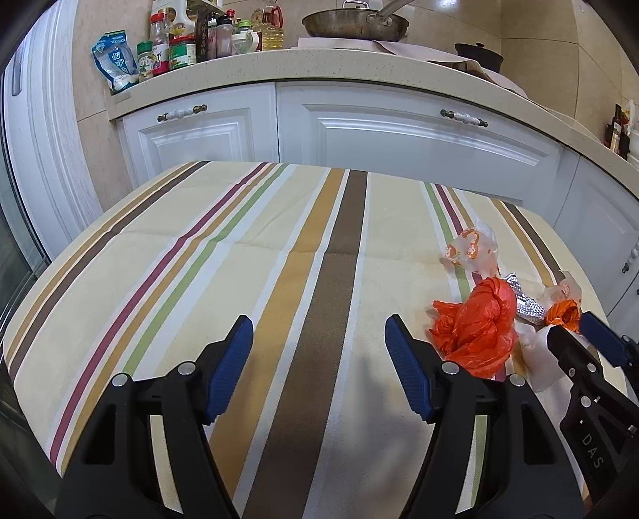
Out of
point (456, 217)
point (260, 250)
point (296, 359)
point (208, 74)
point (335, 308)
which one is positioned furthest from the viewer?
point (208, 74)

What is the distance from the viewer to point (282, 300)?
18.7cm

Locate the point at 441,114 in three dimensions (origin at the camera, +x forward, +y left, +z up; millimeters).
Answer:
(395, -246, 293)

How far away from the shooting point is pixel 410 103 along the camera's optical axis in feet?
1.30

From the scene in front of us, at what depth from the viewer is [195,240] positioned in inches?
9.54

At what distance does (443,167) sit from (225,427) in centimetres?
59.2

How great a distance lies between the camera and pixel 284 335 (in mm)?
162

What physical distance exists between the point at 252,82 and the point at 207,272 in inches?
15.10

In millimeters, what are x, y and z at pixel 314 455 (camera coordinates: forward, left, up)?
(102, 3, -107)

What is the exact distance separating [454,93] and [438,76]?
0.163 ft

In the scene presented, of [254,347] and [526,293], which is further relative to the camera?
[526,293]

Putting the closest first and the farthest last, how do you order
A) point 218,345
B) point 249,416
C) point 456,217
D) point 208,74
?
1. point 218,345
2. point 249,416
3. point 456,217
4. point 208,74

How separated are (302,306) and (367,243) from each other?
0.10 meters

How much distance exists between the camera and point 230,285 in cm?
19.6

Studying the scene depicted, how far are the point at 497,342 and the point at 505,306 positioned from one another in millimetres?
36

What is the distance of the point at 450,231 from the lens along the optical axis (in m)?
0.26

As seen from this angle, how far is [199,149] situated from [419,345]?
542 millimetres

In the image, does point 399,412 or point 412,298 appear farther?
point 412,298

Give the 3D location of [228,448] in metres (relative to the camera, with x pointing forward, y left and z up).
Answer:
(0.101, 0.051, -0.107)

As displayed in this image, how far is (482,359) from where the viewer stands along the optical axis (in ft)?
0.34

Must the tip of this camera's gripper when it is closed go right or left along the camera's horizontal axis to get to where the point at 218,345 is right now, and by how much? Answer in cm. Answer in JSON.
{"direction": "left", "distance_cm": 4.0}

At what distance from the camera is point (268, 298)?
7.40 inches

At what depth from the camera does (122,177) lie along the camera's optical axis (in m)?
0.46

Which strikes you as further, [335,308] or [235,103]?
[235,103]

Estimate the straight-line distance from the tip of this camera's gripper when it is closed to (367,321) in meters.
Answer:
0.06

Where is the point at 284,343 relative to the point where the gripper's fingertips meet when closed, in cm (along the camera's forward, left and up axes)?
(2.7, 2.4, -2.3)

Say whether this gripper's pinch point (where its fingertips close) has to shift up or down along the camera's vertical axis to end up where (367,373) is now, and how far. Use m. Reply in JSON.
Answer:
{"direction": "down", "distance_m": 0.038}
